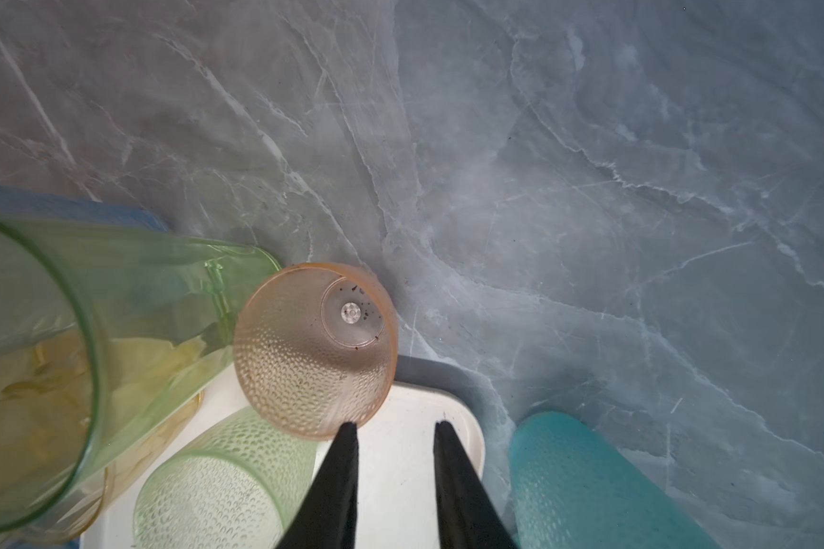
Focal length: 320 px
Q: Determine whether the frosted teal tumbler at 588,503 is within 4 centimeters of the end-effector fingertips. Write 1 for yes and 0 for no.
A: 0
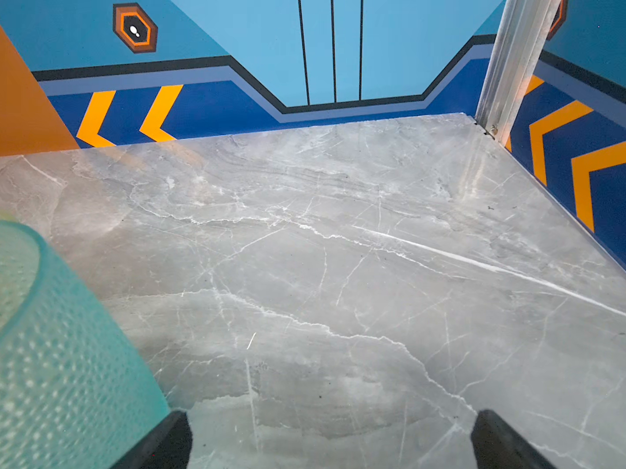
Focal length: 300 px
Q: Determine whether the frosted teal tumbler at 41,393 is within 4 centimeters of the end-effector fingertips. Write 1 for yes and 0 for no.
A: 0
